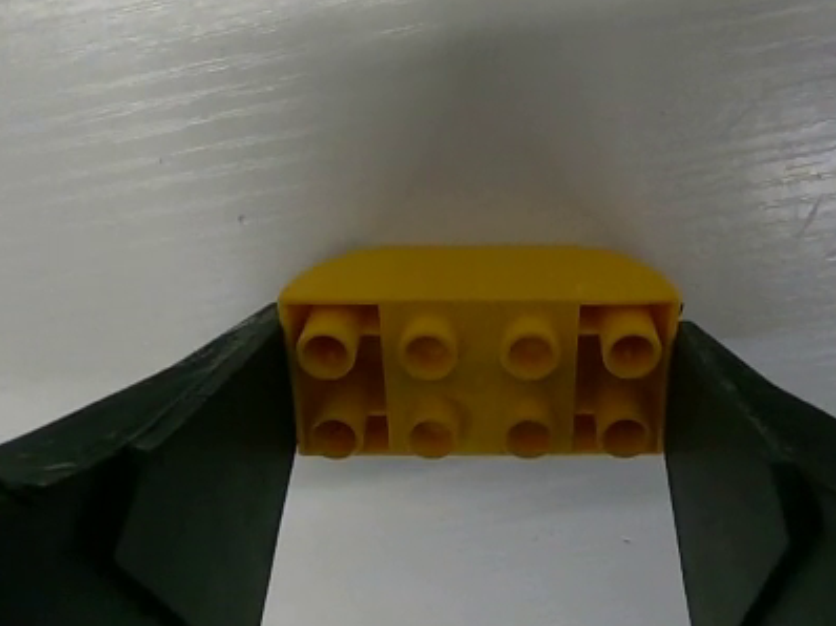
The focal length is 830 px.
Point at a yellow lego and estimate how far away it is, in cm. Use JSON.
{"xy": [427, 349], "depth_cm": 13.3}
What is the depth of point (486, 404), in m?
0.137
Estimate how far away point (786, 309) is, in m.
0.154
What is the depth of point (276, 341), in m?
0.129
